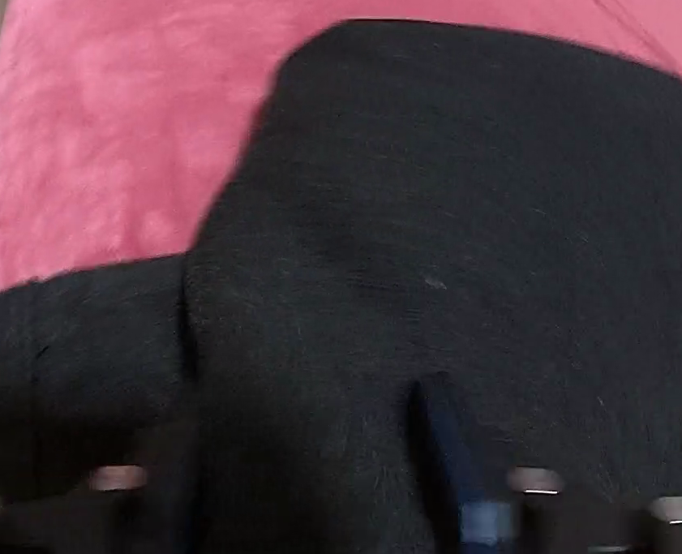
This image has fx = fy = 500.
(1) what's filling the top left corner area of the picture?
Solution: a soft-looking pink surface
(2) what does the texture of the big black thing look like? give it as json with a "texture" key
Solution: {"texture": "fabric-like with fine lines"}
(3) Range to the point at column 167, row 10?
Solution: It's about 26.1 centimetres away.
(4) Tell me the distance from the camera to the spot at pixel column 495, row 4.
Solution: Depth: 34.5 centimetres.
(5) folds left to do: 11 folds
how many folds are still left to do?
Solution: 11 folds
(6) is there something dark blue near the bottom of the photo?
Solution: yes, there is
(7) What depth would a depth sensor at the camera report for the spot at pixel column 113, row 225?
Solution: Somewhere near 19.5 centimetres.
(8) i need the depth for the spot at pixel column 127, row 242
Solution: Looks like 19.2 centimetres.
